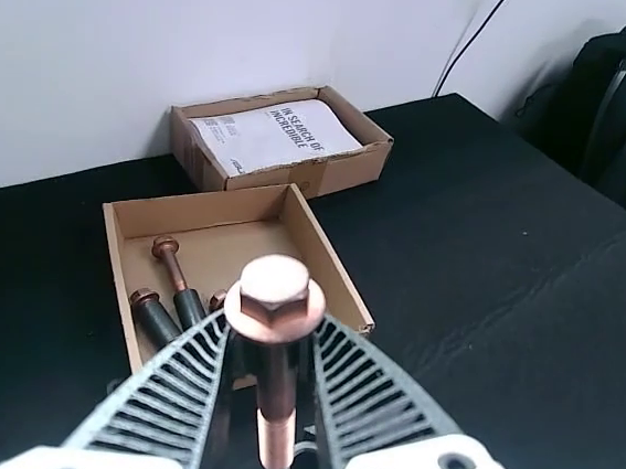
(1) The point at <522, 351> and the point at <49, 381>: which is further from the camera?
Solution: the point at <522, 351>
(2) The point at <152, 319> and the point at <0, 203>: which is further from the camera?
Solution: the point at <0, 203>
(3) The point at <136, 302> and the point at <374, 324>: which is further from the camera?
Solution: the point at <374, 324>
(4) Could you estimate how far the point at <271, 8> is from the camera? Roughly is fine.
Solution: 45 cm
